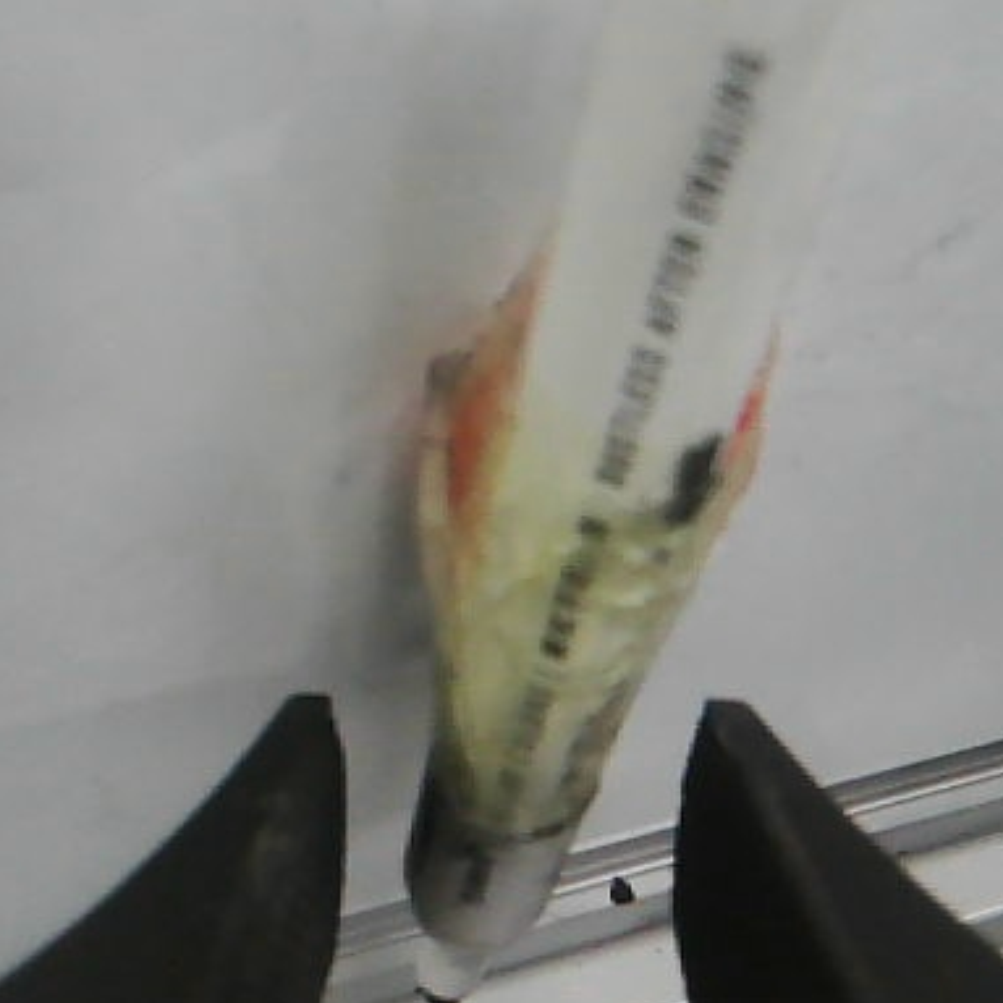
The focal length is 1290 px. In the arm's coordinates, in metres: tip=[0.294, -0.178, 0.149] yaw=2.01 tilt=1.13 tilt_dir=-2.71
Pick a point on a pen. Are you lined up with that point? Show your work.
Pen: pixel (663, 370)
Where the gripper would land if it went straight down: (515, 789)
Offset right in the image: about 0.005 m
Offset up in the image: about -0.003 m
Image right, in the arm's axes = (cos(yaw), sin(yaw)) = (cos(2.01), sin(2.01)) = (-0.425, 0.905)
Image up, in the arm's axes = (-sin(yaw), cos(yaw)) = (-0.905, -0.425)
Move = offset right * image right + offset up * image up = 0.005 * (-0.425, 0.905) + (-0.003) * (-0.905, -0.425) = (0.001, 0.006) m
Target = tip + move = (0.294, -0.178) + (0.001, 0.006) = (0.295, -0.172) m
Distance to move = sqrt(0.001^2 + 0.006^2) = 0.006 m
Lined up (within 0.02 m)? 0.006 < 0.02, so yes
